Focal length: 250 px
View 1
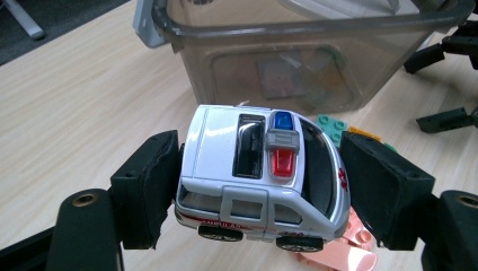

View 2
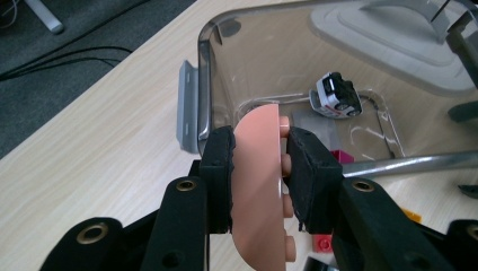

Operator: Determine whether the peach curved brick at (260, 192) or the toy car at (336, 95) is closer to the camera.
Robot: peach curved brick
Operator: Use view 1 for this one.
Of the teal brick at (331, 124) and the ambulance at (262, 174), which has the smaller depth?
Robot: ambulance
